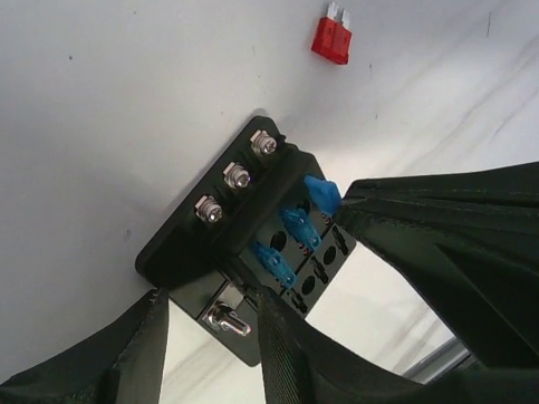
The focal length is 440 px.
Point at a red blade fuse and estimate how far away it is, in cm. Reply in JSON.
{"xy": [331, 41], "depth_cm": 16.2}
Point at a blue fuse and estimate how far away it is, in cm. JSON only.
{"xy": [272, 260], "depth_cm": 14.8}
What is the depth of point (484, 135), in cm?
28.4
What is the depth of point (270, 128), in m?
0.155
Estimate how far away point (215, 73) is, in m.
0.138
